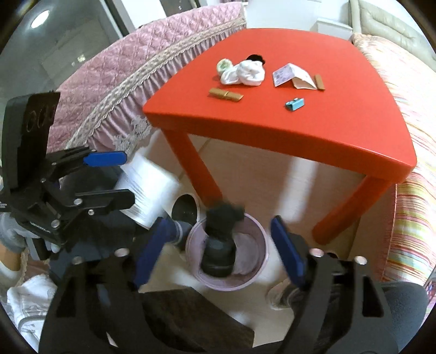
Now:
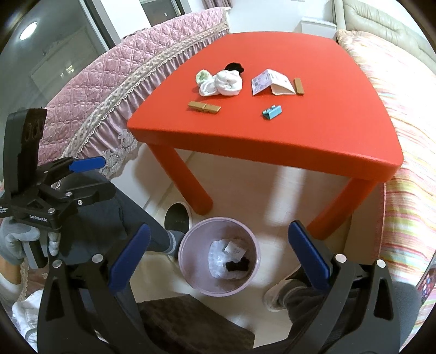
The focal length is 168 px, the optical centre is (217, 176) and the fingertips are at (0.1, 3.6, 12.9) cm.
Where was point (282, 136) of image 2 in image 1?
[304, 128]
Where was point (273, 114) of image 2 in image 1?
[295, 106]
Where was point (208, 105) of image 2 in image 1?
[230, 93]
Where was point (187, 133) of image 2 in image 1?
[208, 119]
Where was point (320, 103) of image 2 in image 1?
[339, 99]
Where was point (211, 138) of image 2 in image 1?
[232, 125]
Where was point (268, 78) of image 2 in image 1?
[290, 72]
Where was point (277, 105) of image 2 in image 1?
[299, 98]
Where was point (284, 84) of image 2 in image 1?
[305, 79]
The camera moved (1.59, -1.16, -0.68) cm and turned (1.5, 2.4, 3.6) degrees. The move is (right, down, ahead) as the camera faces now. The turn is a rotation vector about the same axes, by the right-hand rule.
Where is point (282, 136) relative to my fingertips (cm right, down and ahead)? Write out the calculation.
Match in image 1: (304, 128)
Lens distortion: too large to triangulate
Depth ≈ 19.4 cm
Right of the camera ≈ 8.1 cm
Down from the camera ≈ -5.0 cm
From the fingertips = (right, down, depth) - fingertips = (8.1, -5.0, 19.4) - (0.1, 3.6, 12.9) = (8.0, -8.6, 6.5) cm
Between the fingers? no
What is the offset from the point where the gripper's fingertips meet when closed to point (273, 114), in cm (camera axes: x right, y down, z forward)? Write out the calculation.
Match in image 1: (295, 106)
Lens distortion: too large to triangulate
Depth ≈ 21.0 cm
Right of the camera ≈ 7.7 cm
Down from the camera ≈ -8.6 cm
From the fingertips = (right, down, depth) - fingertips = (7.7, -8.6, 21.0) - (0.1, 3.6, 12.9) = (7.6, -12.2, 8.1) cm
Between the fingers? no
